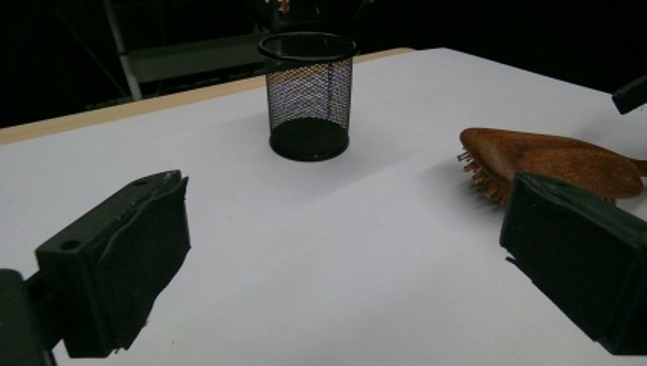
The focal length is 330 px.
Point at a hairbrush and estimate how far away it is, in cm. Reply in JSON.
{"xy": [550, 156], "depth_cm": 24.5}
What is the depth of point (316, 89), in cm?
27.6
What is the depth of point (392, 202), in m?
0.273
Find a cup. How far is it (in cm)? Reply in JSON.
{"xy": [307, 95], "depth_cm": 27.9}
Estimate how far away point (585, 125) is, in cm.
39.7
